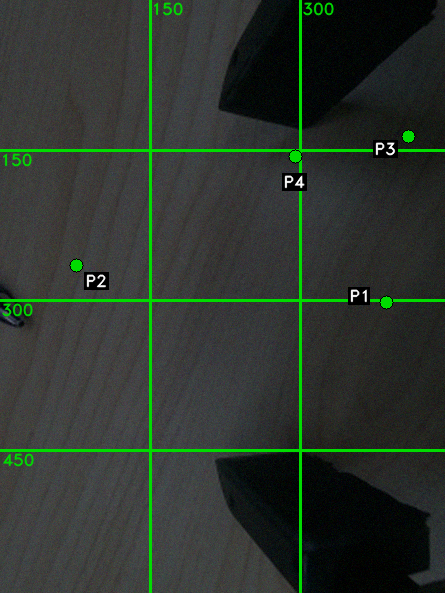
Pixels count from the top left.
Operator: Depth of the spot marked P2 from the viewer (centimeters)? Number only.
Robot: 13.8
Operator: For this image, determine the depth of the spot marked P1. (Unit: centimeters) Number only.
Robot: 9.3
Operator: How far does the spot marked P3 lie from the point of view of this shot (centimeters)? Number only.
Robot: 9.4
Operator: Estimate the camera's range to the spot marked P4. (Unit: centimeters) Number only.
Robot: 10.5
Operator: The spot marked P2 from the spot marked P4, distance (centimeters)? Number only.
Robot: 8.0
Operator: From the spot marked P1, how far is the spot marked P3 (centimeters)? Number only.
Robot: 3.8
